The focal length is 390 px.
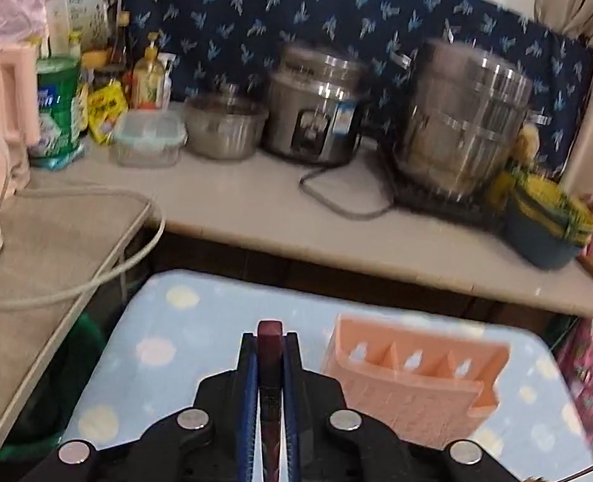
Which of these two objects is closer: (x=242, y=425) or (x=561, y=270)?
(x=242, y=425)

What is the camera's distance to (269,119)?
0.854 meters

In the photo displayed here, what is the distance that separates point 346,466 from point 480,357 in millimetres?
349

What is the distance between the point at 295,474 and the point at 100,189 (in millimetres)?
613

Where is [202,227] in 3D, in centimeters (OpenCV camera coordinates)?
(-14.9, -2.2, 60.4)

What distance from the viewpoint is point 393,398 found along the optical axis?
30.7 centimetres

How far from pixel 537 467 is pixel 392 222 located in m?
0.525

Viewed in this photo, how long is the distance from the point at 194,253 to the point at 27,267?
1.060 ft

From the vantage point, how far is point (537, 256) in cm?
73.8

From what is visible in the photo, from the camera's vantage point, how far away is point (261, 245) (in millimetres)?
614

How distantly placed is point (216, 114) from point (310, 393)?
29.17 inches

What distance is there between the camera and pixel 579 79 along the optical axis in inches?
34.99

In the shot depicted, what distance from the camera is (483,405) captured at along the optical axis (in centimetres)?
33.9

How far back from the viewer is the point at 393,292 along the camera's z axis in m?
0.715

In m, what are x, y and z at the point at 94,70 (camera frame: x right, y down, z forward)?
(-0.475, -0.410, 0.771)

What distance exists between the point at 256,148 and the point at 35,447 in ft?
2.439

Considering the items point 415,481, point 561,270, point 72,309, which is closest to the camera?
point 415,481

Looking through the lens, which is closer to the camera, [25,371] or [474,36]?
[25,371]

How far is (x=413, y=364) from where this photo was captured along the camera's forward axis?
367 millimetres

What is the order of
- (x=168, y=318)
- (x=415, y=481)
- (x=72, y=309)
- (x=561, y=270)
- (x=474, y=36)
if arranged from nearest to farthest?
(x=415, y=481) → (x=72, y=309) → (x=168, y=318) → (x=561, y=270) → (x=474, y=36)

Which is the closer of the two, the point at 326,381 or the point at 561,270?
the point at 326,381

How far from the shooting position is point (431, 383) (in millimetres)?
290

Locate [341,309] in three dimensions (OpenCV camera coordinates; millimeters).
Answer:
(68, 102, 567)
